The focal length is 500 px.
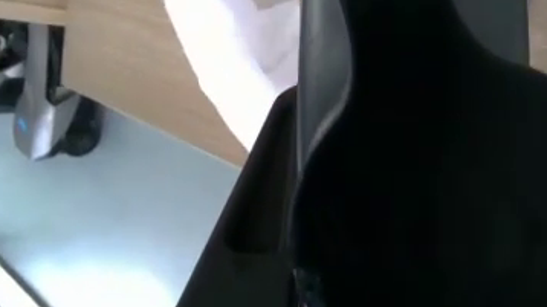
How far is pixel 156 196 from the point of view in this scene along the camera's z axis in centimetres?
177.6

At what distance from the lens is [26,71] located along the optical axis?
5.790 feet

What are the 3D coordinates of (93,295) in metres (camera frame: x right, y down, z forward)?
(-0.677, 0.541, 2.060)

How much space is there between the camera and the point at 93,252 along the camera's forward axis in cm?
204.8

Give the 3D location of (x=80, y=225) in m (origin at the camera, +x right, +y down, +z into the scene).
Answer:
(-0.748, 0.277, 2.105)

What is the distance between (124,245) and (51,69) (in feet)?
2.169

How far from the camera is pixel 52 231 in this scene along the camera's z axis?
2.241 meters

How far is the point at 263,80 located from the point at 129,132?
1624 millimetres

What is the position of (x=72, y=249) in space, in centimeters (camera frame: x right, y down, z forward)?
(-79.0, 38.0, 214.8)

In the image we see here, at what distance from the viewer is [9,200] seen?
2490 mm

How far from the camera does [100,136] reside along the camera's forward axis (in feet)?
6.437

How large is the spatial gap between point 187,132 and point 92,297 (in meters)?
1.796

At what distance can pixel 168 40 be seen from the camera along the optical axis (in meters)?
0.487

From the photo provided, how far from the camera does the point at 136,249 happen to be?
186.5 centimetres

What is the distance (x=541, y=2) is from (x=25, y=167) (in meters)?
2.452

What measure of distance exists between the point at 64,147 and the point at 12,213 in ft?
2.616

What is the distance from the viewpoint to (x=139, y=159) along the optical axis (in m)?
1.821
